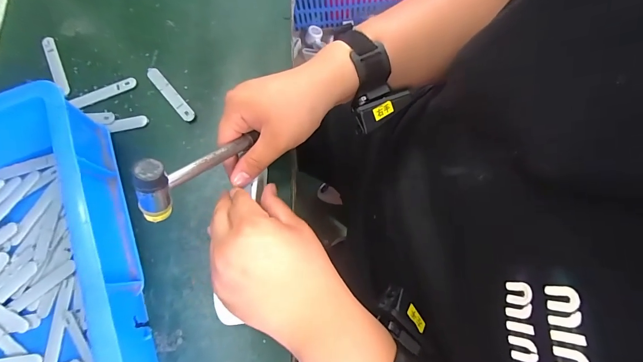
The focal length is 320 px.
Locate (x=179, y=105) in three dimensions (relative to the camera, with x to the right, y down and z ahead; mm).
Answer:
(-175, -92, 398)

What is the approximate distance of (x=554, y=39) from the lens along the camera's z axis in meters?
0.206

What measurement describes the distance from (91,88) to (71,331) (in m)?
0.288

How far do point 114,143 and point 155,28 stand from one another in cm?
16.6

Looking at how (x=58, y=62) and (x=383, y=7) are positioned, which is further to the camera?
(x=383, y=7)

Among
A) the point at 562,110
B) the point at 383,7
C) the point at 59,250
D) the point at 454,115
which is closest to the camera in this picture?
the point at 562,110

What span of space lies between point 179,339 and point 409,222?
0.895 feet

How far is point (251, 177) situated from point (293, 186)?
0.192 feet

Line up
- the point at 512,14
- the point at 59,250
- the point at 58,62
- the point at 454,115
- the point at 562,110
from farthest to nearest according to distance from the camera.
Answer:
the point at 58,62, the point at 59,250, the point at 454,115, the point at 512,14, the point at 562,110

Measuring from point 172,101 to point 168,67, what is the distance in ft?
0.168

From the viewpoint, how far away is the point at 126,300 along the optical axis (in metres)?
0.322

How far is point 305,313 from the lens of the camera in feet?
0.801

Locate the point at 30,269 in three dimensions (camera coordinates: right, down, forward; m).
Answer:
(-0.314, 0.095, 0.350)

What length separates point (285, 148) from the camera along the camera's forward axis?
0.311 meters

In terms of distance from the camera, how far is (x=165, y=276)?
1.166 feet

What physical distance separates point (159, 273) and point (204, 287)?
5.4 cm

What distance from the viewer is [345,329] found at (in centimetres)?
25.1

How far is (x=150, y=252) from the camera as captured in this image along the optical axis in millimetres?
361

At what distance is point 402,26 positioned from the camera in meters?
0.324

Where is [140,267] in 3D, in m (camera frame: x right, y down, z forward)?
(-0.199, 0.095, 0.357)

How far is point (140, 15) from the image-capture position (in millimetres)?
441

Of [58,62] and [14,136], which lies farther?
[58,62]

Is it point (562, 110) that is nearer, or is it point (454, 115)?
point (562, 110)
